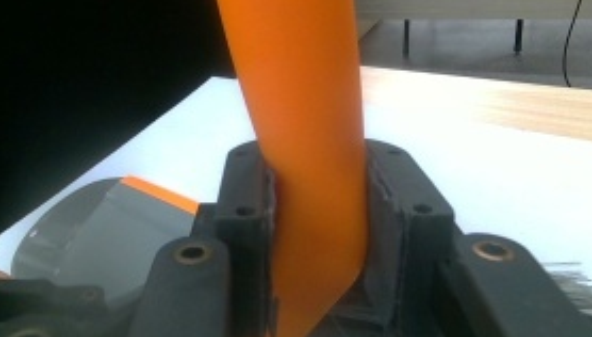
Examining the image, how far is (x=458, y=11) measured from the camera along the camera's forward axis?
56.84 inches

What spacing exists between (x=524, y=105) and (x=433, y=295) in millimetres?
415

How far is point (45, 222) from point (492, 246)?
0.426 m

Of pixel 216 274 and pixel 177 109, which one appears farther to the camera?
pixel 177 109

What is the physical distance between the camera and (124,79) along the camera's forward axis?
1.009 metres

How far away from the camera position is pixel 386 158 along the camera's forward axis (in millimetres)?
97

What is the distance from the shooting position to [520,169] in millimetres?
352

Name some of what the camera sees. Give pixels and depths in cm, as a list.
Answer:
- orange handle (297, 75): 7.6 cm

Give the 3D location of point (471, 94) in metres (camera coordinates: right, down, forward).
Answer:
(0.176, -0.074, 0.472)

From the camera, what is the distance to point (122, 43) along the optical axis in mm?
1004

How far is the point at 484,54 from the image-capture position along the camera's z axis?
175.9 cm

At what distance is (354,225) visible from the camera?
0.305ft

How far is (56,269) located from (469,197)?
336 mm

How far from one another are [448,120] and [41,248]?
0.373 metres

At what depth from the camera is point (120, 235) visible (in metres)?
0.405

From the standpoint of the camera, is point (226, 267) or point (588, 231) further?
point (588, 231)

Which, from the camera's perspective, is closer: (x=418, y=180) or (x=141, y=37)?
(x=418, y=180)

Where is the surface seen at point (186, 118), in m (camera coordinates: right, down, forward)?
(-0.133, -0.060, 0.549)
